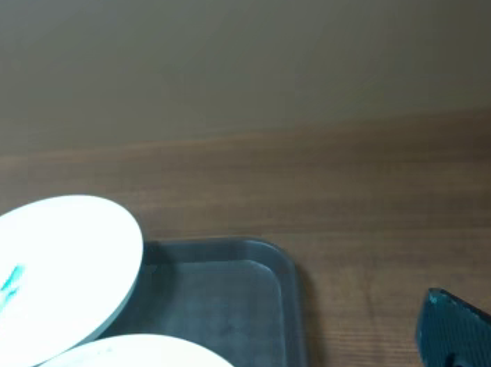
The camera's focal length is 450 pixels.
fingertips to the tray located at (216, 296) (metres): 0.272
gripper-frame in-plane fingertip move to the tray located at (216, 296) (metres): right: 0.010; down: 0.184
